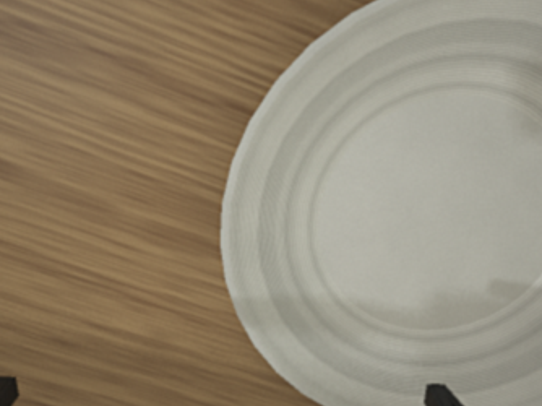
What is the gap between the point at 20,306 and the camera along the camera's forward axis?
0.669ft

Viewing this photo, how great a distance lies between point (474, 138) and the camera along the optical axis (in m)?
0.181

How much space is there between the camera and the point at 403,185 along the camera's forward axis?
186 mm

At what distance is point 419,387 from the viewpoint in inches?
7.89

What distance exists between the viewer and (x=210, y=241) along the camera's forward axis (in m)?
0.196

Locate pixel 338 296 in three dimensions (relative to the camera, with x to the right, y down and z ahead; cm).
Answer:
(2.9, 4.1, 19.9)

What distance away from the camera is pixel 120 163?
0.186 m

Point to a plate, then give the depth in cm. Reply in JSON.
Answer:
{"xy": [458, 198], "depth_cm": 18.8}

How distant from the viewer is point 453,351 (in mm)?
204

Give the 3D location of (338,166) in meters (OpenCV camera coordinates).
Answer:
(0.027, -0.014, 0.183)

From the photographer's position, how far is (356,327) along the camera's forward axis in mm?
201

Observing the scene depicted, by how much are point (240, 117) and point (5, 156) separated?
98 mm

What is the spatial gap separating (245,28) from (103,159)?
3.02 inches

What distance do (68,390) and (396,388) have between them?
0.157 meters
